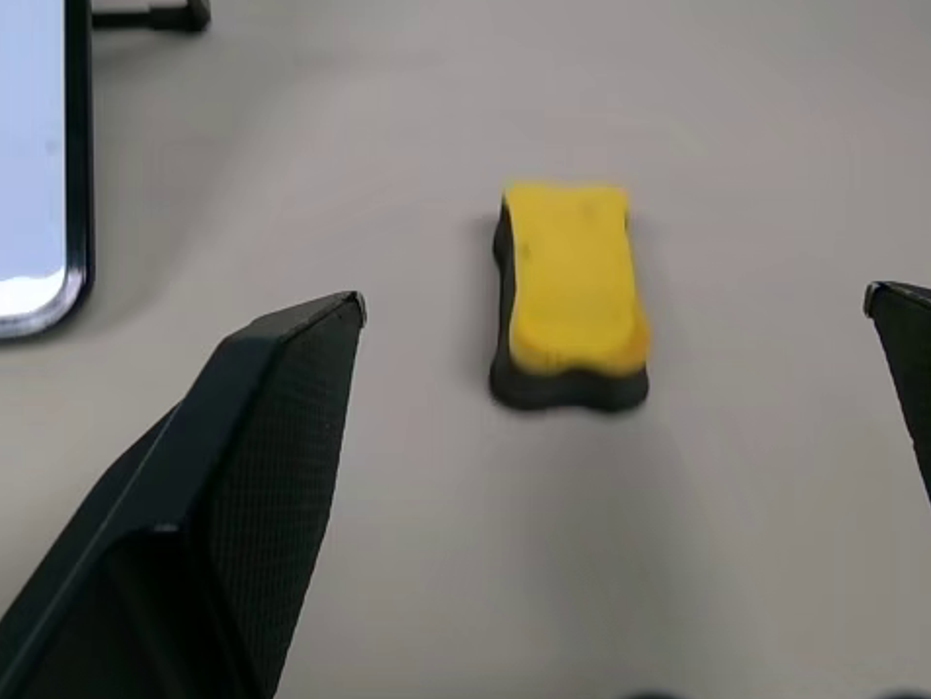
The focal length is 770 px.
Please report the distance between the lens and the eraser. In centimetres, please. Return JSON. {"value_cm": 19.4}
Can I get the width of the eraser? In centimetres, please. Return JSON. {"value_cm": 3.5}
